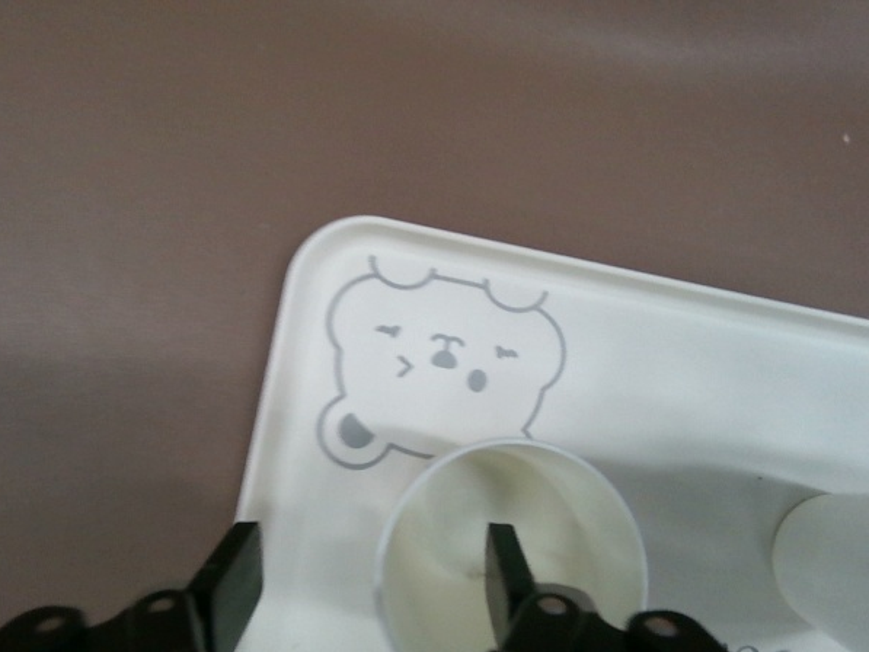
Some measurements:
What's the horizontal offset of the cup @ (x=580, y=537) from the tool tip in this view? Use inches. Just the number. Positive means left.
-3.0
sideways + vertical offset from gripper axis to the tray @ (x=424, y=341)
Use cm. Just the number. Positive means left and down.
(-1.7, -6.2)
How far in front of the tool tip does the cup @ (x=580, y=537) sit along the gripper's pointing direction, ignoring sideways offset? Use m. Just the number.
0.052
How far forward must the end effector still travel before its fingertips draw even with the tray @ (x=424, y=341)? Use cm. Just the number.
7.6
